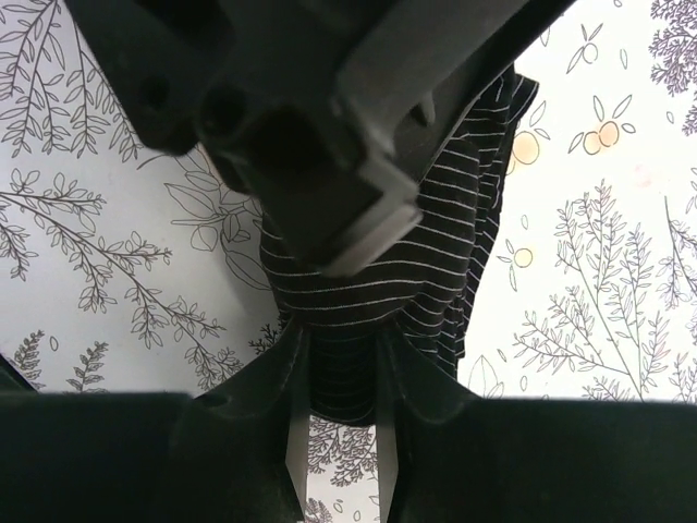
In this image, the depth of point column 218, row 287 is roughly 15.1 cm.
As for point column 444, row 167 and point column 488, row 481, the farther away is point column 444, row 167.
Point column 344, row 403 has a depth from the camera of 13.4 cm.
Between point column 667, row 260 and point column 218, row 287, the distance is 19.1 cm.
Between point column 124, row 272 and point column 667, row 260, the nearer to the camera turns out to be point column 124, row 272.
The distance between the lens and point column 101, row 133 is 13.3 cm.
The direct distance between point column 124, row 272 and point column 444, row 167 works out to 11.0 cm.
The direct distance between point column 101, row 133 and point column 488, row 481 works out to 14.6 cm.
